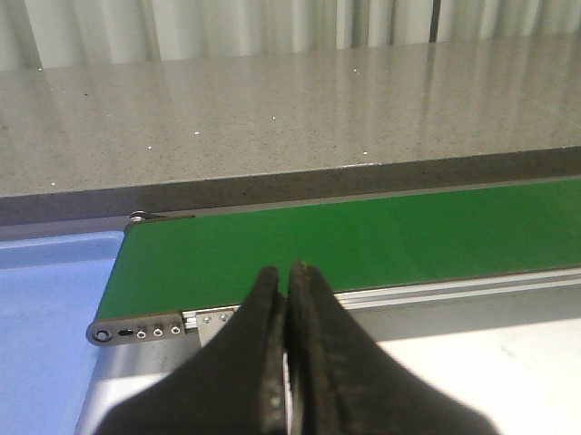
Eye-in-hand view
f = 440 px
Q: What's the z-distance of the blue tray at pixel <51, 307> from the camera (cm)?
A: That's 49.3 centimeters.
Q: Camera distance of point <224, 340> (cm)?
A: It's roughly 8.2 centimeters from the lens.
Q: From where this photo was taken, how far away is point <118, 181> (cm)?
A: Around 54.8 centimeters.
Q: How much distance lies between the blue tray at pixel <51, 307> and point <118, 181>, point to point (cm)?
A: Looks like 15.9 centimeters.
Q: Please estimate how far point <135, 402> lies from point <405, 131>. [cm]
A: Somewhere around 61.9 centimeters.
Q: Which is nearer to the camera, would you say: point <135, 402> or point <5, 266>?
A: That's point <135, 402>.
